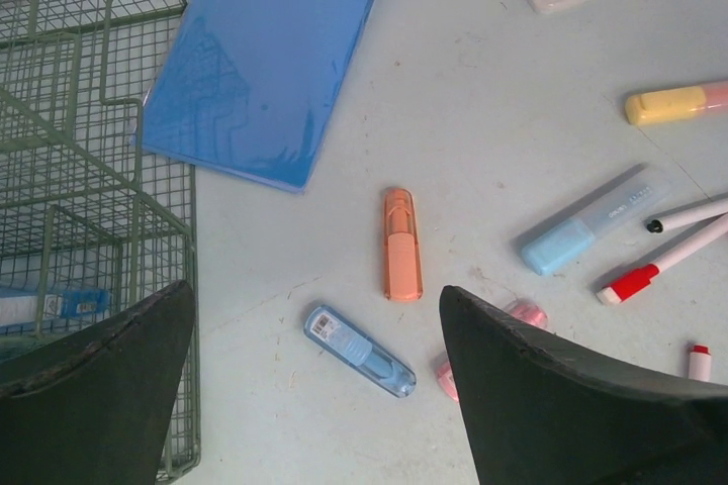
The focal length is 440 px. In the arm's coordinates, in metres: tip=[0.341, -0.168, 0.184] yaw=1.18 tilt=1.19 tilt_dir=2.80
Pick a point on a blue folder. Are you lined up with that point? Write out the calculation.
Blue folder: pixel (243, 95)
Spot straight below the gripper: (348, 338)
Offset right in the image ≈ -0.085 m
Offset up in the image ≈ 0.207 m
Image right, in the arm's axes = (cos(yaw), sin(yaw)) = (cos(1.18), sin(1.18)) = (0.381, 0.925)
Image up, in the arm's axes = (-sin(yaw), cos(yaw)) = (-0.925, 0.381)
Move = offset right × image right + offset up × image up = -0.085 × (0.381, 0.925) + 0.207 × (-0.925, 0.381) = (-0.224, 0.000) m
New position = tip + move = (0.341, -0.168) + (-0.224, 0.000) = (0.117, -0.168) m
Distance to move = √((-0.224)² + 0.000²) = 0.224 m
Lined up (within 0.02 m)? 0.224 ≥ 0.02, so no
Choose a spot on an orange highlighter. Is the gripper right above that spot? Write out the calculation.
Orange highlighter: pixel (403, 283)
Spot straight below the gripper: (348, 338)
Offset right in the image ≈ 0.039 m
Offset up in the image ≈ 0.038 m
Image right, in the arm's axes = (cos(yaw), sin(yaw)) = (cos(1.18), sin(1.18)) = (0.381, 0.925)
Image up, in the arm's axes = (-sin(yaw), cos(yaw)) = (-0.925, 0.381)
Move = offset right × image right + offset up × image up = 0.039 × (0.381, 0.925) + 0.038 × (-0.925, 0.381) = (-0.020, 0.051) m
New position = tip + move = (0.341, -0.168) + (-0.020, 0.051) = (0.321, -0.117) m
Distance to move = √((-0.020)² + 0.051²) = 0.055 m
Lined up (within 0.02 m)? 0.055 ≥ 0.02, so no
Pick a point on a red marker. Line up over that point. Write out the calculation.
Red marker: pixel (633, 282)
Spot straight below the gripper: (348, 338)
Offset right in the image ≈ 0.189 m
Offset up in the image ≈ 0.032 m
Image right, in the arm's axes = (cos(yaw), sin(yaw)) = (cos(1.18), sin(1.18)) = (0.381, 0.925)
Image up, in the arm's axes = (-sin(yaw), cos(yaw)) = (-0.925, 0.381)
Move = offset right × image right + offset up × image up = 0.189 × (0.381, 0.925) + 0.032 × (-0.925, 0.381) = (0.042, 0.187) m
New position = tip + move = (0.341, -0.168) + (0.042, 0.187) = (0.383, 0.019) m
Distance to move = √(0.042² + 0.187²) = 0.192 m
Lined up before moving (within 0.02 m)? 0.192 ≥ 0.02, so no
